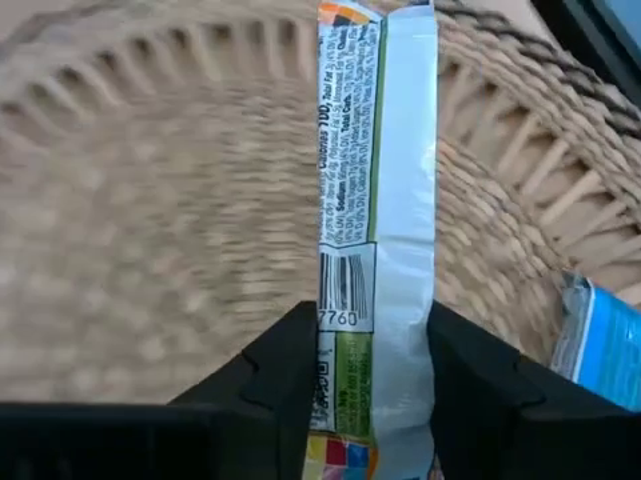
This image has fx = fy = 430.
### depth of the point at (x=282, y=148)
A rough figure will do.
Roughly 18 cm.

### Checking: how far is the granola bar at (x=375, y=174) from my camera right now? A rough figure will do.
Roughly 10 cm.

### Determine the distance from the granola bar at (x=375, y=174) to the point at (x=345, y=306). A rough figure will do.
Roughly 3 cm.

